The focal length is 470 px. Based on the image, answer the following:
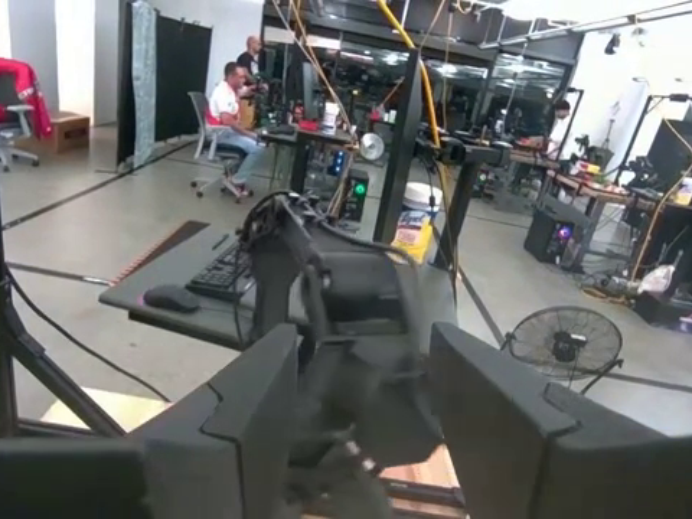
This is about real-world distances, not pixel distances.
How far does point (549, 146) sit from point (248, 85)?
340.1 cm

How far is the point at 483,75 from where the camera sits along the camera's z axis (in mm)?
5243

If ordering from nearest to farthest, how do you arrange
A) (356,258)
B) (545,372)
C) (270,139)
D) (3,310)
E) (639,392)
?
(356,258), (3,310), (545,372), (639,392), (270,139)

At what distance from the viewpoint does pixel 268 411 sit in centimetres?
7.2

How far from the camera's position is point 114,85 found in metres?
5.403

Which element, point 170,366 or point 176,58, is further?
point 176,58

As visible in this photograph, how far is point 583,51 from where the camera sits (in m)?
5.038

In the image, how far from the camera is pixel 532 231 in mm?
5572

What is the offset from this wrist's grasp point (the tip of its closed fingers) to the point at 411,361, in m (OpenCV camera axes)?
(0.037, 0.047, 0.196)

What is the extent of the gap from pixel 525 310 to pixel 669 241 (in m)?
1.751

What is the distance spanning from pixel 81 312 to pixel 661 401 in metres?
3.535

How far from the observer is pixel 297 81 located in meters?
4.054

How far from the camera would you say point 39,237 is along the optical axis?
10.541 feet

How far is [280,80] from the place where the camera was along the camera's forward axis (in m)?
4.378

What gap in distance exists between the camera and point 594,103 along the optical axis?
5133 mm

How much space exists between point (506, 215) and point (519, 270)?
1.891 m

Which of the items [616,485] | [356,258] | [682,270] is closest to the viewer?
[616,485]

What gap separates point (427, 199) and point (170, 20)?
5086 mm

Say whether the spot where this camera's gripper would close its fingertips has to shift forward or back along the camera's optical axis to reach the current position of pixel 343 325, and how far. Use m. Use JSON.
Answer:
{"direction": "forward", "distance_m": 0.235}

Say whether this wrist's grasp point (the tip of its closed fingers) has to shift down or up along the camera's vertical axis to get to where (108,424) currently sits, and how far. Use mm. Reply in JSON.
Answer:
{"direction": "down", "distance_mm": 211}

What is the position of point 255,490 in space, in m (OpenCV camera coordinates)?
(-0.013, 0.033, 0.066)

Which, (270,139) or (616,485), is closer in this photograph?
(616,485)

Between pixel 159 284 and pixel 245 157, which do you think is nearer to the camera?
pixel 159 284

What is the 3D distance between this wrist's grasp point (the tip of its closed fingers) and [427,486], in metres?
0.762

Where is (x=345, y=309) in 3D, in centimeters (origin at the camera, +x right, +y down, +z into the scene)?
(-0.1, 3.8, 35.3)

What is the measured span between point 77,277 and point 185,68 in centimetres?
363.3

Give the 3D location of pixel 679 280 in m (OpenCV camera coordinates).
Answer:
(3.078, 0.194, 4.436)
